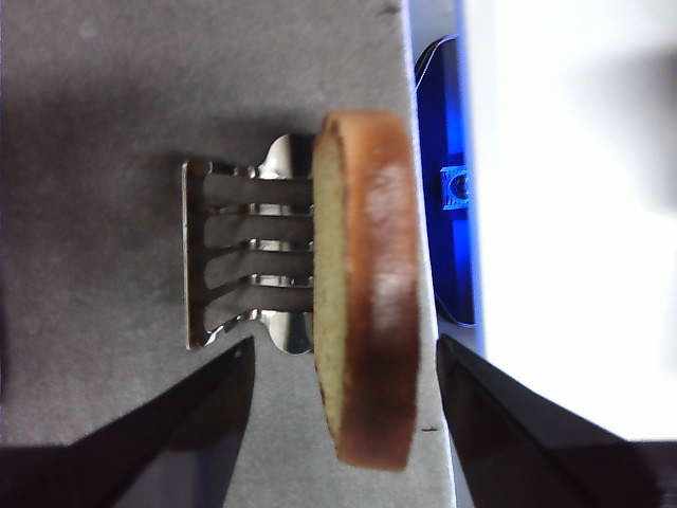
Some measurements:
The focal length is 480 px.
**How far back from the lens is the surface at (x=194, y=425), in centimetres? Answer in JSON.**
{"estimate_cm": 9.1}

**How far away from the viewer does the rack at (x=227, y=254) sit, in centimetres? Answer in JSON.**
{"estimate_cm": 22.6}

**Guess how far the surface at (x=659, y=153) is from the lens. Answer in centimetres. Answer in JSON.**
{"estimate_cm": 26.3}

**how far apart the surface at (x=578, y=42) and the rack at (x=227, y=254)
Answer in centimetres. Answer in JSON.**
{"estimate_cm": 20.6}

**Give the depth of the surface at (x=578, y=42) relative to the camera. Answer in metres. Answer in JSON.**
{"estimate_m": 0.247}

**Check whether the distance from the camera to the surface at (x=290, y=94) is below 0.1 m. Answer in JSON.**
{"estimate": false}

